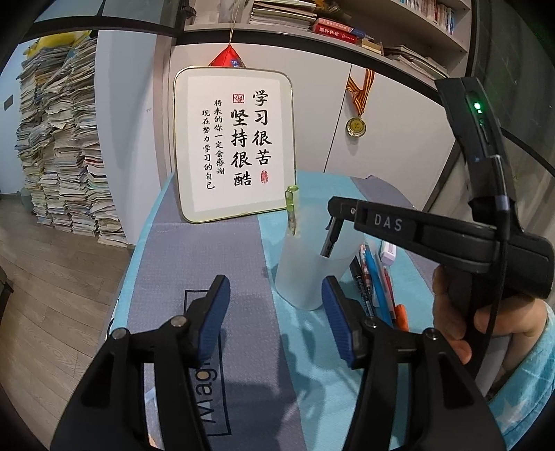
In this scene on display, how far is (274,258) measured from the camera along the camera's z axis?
28.1 centimetres

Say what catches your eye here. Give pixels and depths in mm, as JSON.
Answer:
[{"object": "frosted translucent cup", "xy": [309, 264], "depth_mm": 180}, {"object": "black marker", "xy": [361, 288], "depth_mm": 254}, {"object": "blue pen", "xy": [378, 281], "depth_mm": 252}]

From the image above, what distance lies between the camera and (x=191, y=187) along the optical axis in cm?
28.6

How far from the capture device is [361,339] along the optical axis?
0.069 metres

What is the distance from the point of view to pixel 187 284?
0.226 metres

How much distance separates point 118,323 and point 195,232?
0.168 m

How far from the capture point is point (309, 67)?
46.5cm

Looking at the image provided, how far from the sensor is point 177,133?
25.5 centimetres

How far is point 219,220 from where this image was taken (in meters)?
0.319

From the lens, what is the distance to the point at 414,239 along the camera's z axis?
3.06 inches

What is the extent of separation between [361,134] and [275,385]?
0.661m

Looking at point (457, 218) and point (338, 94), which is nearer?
point (338, 94)

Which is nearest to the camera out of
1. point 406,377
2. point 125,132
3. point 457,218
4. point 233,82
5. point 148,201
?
point 406,377

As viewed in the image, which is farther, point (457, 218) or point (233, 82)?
point (457, 218)

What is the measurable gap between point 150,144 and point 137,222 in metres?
0.338

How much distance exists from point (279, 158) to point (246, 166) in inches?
2.27

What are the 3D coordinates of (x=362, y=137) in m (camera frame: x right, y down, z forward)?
(0.274, -0.289, 0.614)

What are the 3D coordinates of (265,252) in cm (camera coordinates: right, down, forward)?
(-1.7, 3.5, 28.7)
